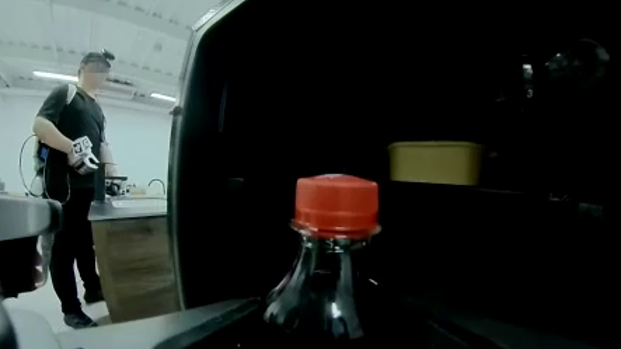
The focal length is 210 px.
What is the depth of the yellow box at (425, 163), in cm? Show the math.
Real size ≈ 9.4 cm
Endpoints: (390, 163), (480, 163)
Size in pixels = 480 - 390 = 90 px
Distance from the camera = focal length · real size / size in pixels = 210 · 9.4 / 90 = 21.9 cm
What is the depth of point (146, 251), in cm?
57.2
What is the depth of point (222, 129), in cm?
21.0
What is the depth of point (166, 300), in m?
0.624
